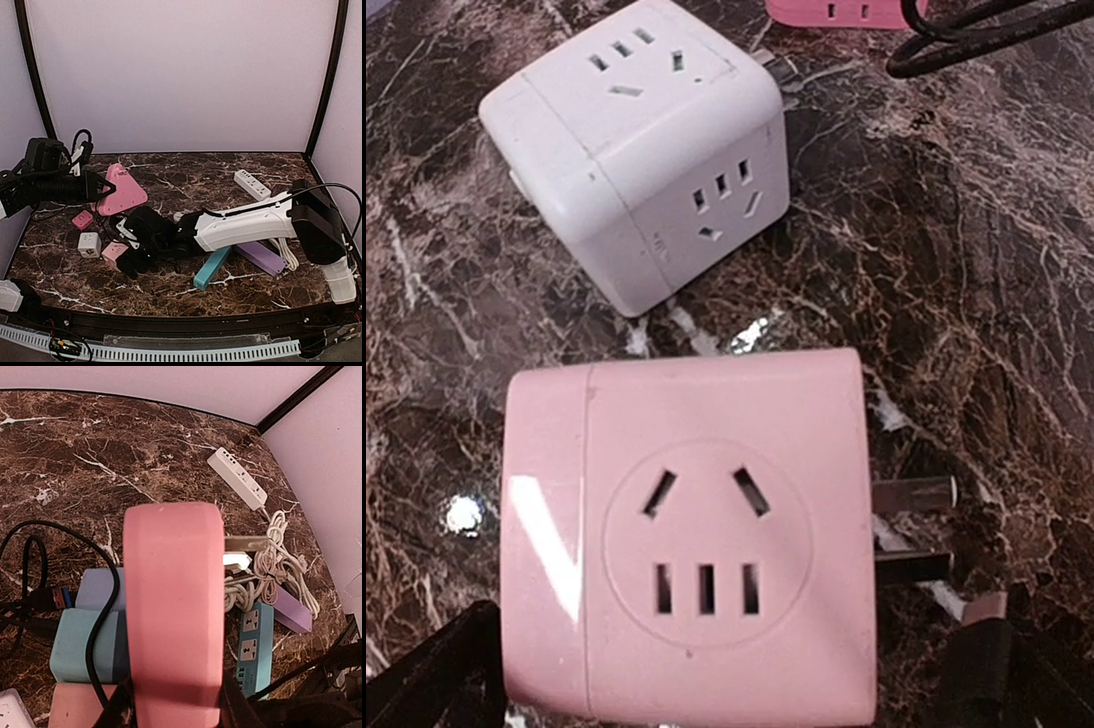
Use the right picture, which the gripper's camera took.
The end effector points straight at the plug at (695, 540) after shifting 7 mm left and 32 mm up.
